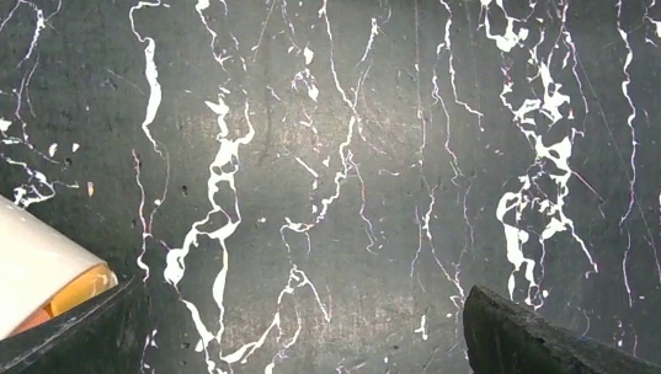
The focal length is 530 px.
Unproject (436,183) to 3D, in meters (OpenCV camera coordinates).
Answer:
(0.067, -0.001, 0.344)

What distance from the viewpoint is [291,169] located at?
1.052ft

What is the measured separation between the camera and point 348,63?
33.1 cm

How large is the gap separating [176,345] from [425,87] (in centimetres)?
21.9

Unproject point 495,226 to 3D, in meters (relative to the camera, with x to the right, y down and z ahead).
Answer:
(0.109, 0.027, 0.354)

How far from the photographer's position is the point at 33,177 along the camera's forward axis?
0.285 metres

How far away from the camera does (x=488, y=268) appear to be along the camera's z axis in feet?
1.155

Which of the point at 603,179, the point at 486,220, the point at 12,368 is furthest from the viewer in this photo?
the point at 603,179

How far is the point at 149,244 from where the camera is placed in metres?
0.300

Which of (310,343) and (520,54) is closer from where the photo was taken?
(310,343)

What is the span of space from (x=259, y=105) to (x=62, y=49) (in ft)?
0.365

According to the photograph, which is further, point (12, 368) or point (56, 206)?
point (56, 206)

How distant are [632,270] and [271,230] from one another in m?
0.259

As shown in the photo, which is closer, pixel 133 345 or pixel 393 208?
pixel 133 345

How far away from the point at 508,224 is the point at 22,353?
1.046 feet

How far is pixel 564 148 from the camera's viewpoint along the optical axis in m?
0.367

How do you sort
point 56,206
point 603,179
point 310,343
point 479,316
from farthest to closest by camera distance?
point 603,179
point 310,343
point 56,206
point 479,316

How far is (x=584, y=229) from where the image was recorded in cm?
37.1

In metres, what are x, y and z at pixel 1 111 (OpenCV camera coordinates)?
(-0.177, -0.041, 0.282)

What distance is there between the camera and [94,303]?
11.8 cm

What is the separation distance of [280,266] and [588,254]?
21.6 centimetres

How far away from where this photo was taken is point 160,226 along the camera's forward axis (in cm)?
30.1
